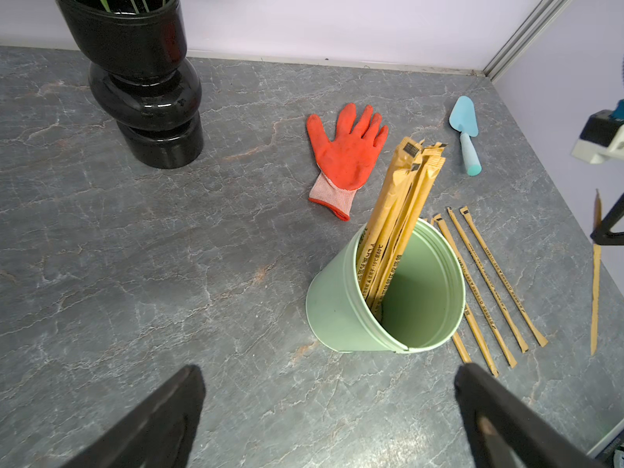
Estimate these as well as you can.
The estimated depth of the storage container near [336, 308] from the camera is 23 centimetres.
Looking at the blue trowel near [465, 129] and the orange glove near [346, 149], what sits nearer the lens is the orange glove.
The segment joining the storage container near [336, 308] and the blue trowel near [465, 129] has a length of 51 centimetres.
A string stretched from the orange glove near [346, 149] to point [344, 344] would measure 29 centimetres.
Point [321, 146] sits 42 centimetres from the camera.
